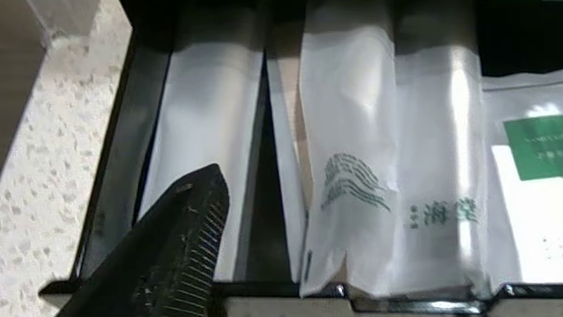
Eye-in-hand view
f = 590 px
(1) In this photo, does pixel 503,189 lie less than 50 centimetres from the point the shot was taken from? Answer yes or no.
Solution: yes
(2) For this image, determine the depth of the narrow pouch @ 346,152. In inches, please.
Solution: about 7.9 inches
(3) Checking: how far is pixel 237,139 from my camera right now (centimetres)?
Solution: about 22.5 centimetres
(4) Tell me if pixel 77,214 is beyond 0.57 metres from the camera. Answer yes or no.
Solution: no
